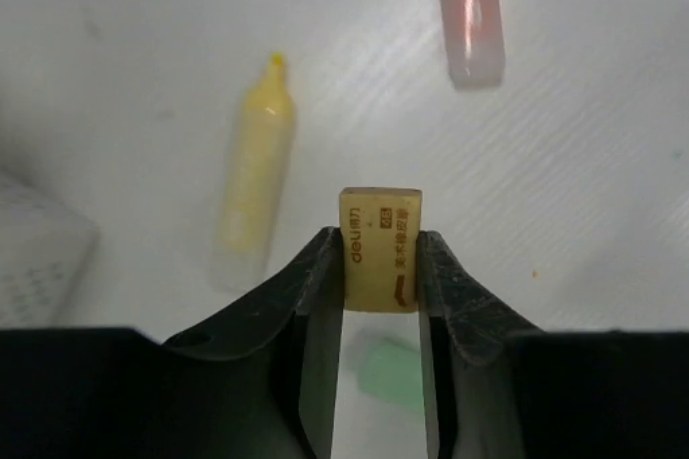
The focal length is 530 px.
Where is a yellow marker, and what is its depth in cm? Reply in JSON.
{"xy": [268, 117], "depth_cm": 22.5}
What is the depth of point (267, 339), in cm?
7.2
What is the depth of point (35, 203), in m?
0.212
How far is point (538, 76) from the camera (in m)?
0.232
